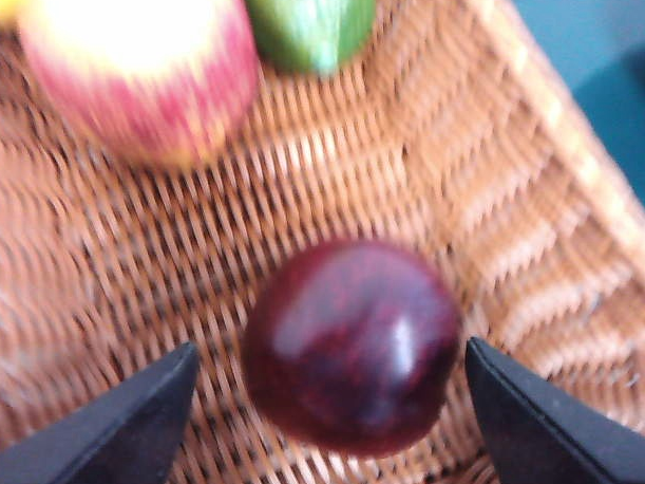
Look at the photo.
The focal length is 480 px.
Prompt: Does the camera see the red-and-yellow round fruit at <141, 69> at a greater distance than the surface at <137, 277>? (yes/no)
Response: no

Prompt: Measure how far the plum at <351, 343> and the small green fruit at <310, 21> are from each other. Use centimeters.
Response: 11.4

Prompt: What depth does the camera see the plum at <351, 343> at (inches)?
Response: 4.6

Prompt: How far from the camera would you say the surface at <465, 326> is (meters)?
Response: 0.180

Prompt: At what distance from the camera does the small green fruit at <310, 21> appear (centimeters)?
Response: 16.7

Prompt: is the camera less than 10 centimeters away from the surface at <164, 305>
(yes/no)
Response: no

